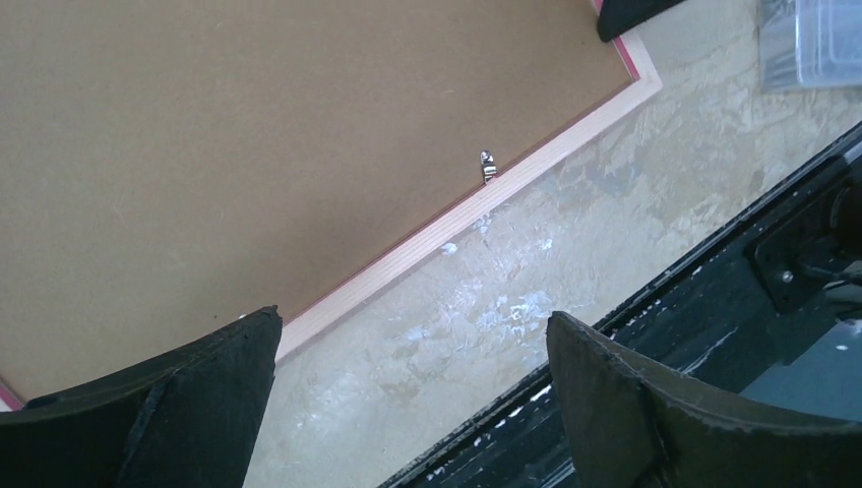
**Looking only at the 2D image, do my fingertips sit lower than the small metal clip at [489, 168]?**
yes

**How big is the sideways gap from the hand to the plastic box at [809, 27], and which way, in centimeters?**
26.9 to the right

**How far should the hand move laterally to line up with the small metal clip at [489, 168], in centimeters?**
4.2 to the right

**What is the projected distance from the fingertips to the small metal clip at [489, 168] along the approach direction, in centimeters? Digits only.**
14.8

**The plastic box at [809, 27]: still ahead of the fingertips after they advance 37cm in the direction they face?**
no

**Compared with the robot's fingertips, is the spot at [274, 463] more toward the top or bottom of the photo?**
bottom

